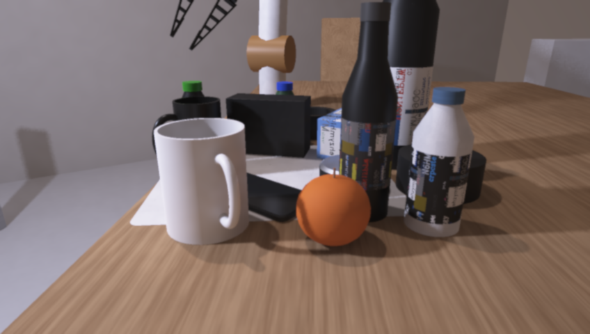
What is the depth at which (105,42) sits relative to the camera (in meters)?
2.533

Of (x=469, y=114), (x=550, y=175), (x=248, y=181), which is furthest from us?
(x=469, y=114)

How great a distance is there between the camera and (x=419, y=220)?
401 millimetres

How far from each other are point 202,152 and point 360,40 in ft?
0.640

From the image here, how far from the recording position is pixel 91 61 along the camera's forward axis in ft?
8.285

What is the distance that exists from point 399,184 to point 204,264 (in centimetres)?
28.4

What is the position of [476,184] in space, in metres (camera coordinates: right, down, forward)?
(0.228, 0.022, 0.472)

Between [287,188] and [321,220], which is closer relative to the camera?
[321,220]

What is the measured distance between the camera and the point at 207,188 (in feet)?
1.196

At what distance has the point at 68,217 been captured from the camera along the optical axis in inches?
79.56

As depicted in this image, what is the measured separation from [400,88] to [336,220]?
0.282 m

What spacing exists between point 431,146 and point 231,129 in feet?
0.701

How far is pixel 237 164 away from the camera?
1.245ft

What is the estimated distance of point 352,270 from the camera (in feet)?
1.127

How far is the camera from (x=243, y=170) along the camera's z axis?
1.286ft

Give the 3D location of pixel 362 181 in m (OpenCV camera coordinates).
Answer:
(0.074, 0.016, 0.411)

